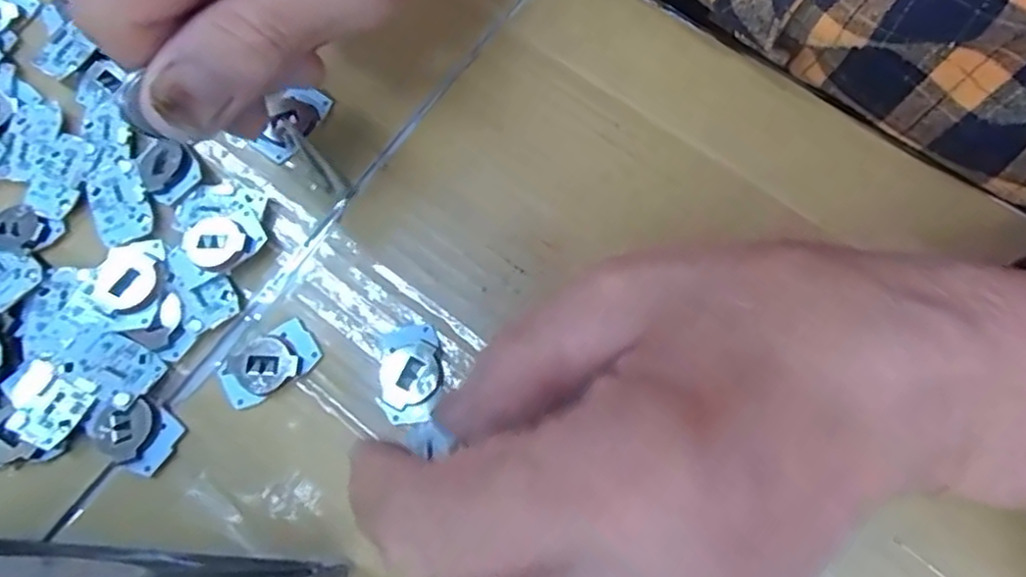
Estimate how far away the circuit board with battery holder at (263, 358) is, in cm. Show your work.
Endpoints: (224, 391), (312, 334)
Physical size ≈ 3.3 cm
Size in pixels = √((312 − 224)² + (391 − 334)²) = 105 px
Focal length ≈ 620 px
Depth = focal length × physical size / size in pixels = 620 × 3.3 / 105 = 19.5 cm
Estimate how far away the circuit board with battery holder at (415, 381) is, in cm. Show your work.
Endpoints: (410, 324), (413, 425)
Physical size ≈ 3.2 cm
Size in pixels = √((413 − 410)² + (425 − 324)²) = 101 px
Depth = focal length × physical size / size in pixels = 620 × 3.2 / 101 = 19.6 cm
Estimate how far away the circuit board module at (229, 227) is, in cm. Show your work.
Endpoints: (175, 227), (264, 227)
Physical size ≈ 3.0 cm
Size in pixels = 264 − 175 = 89 px
Depth = focal length × physical size / size in pixels = 620 × 3.0 / 89 = 20.9 cm
